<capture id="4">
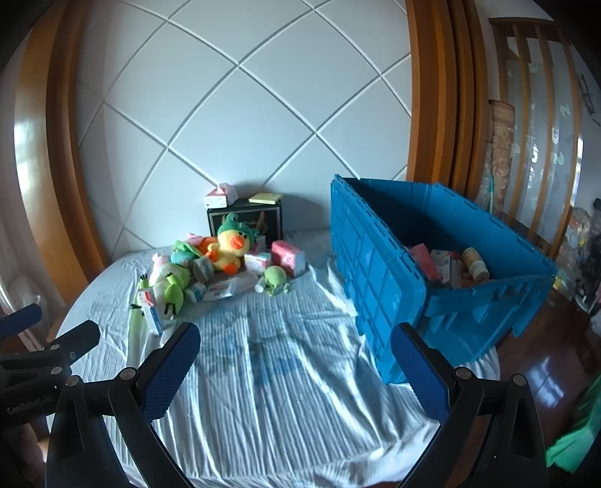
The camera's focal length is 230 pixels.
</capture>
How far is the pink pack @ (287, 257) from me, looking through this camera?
Estimated at 725 millimeters.

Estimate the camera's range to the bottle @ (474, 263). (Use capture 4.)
455 millimeters from the camera.

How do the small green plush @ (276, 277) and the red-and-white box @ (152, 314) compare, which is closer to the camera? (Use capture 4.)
The closer one is the red-and-white box.

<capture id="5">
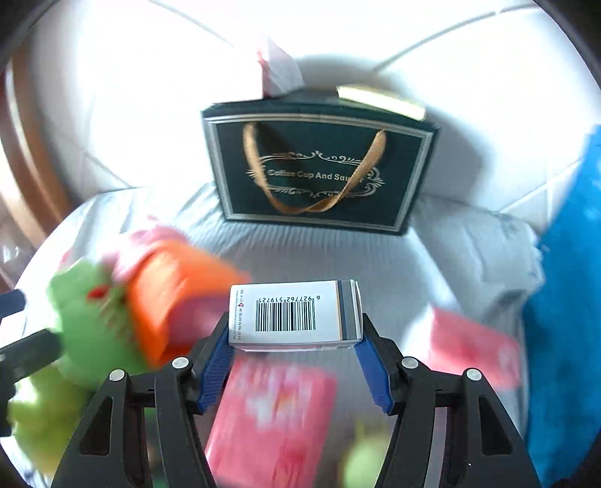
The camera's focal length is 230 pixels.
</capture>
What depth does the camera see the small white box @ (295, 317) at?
It's about 98 millimeters away.

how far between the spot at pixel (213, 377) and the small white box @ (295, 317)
Looks like 43 millimeters.

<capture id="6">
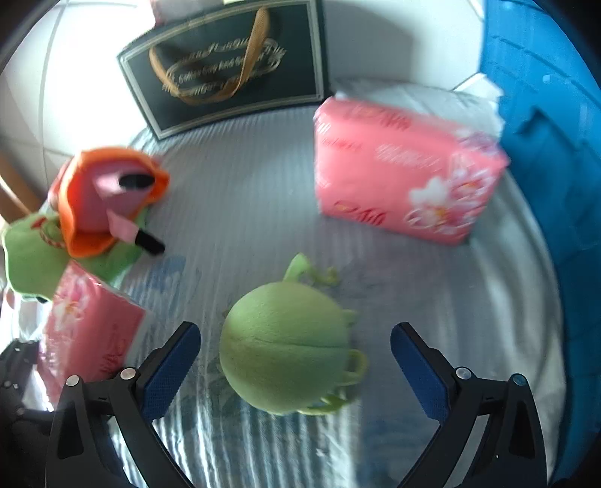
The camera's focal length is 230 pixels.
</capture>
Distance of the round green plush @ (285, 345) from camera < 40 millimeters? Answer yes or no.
no

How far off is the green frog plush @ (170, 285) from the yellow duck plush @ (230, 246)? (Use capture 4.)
Just about 228 millimeters.

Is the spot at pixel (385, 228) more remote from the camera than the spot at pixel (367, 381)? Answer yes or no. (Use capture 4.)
no

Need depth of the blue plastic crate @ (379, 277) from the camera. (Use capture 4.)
Roughly 338 millimeters from the viewpoint.

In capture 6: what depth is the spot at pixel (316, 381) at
About 90 millimeters from the camera.

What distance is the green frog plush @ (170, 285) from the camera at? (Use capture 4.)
It's about 566 millimeters away.

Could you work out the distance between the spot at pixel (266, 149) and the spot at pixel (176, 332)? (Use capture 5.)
233 millimeters

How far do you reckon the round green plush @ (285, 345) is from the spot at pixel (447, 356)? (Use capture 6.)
Best guess: 109 millimeters.

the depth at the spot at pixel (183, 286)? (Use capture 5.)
About 167 millimeters from the camera.

